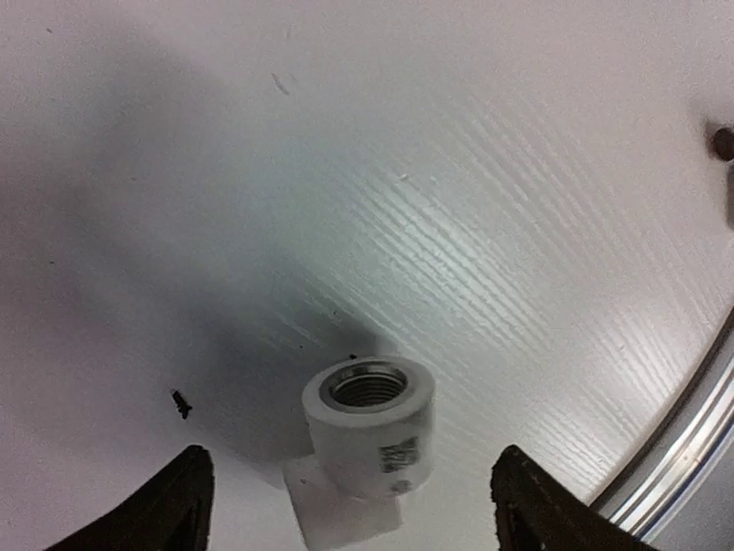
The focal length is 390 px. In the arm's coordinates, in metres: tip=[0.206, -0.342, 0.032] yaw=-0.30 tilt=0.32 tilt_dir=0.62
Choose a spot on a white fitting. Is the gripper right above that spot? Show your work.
White fitting: at (365, 424)
Spot straight below the gripper: (357, 467)
Error right in the picture ≈ 0.001 m
Error up in the picture ≈ 0.016 m
Picture right, in the arm's axes = (cos(yaw), sin(yaw)) = (cos(-0.30), sin(-0.30)) = (0.955, -0.296)
Picture up, in the arm's axes = (-sin(yaw), cos(yaw)) = (0.296, 0.955)
Move = error right × picture right + error up × picture up = 0.001 × (0.955, -0.296) + 0.016 × (0.296, 0.955) = (0.006, 0.015) m
New position = tip + move = (0.206, -0.342) + (0.006, 0.015) = (0.212, -0.327) m
Length of the move = √(0.006² + 0.015²) = 0.016 m
Lined up (within 0.02 m)? 0.016 < 0.02, so yes
